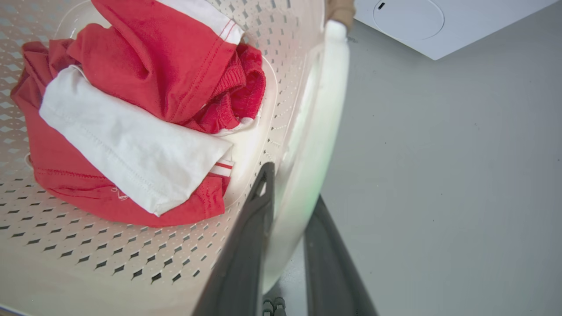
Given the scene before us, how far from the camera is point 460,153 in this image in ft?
1.516

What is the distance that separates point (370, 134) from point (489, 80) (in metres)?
0.318

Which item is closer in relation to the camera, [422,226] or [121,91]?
[121,91]

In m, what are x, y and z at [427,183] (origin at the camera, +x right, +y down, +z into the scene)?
(0.323, 0.059, 0.459)

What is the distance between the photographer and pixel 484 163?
46.4 cm

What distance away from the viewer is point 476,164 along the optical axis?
1.520 feet

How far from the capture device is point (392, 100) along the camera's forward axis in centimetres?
43.2

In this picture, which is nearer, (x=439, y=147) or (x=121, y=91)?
(x=121, y=91)

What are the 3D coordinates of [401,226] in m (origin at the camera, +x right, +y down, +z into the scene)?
(0.263, 0.150, 0.454)

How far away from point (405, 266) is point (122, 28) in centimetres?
60.6

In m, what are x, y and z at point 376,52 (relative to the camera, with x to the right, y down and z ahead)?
(0.202, -0.217, 0.441)

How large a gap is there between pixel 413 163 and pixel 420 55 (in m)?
0.232

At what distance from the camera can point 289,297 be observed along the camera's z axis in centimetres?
41.9

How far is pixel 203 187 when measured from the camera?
0.229 meters

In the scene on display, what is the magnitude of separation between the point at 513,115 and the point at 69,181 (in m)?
0.796

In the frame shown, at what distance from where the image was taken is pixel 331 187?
0.433m

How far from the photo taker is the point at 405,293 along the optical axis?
0.440m

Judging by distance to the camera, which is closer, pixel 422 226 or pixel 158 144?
pixel 158 144

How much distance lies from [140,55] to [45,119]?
0.334 feet

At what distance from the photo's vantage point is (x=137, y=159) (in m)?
0.204

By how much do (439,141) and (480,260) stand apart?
285 mm
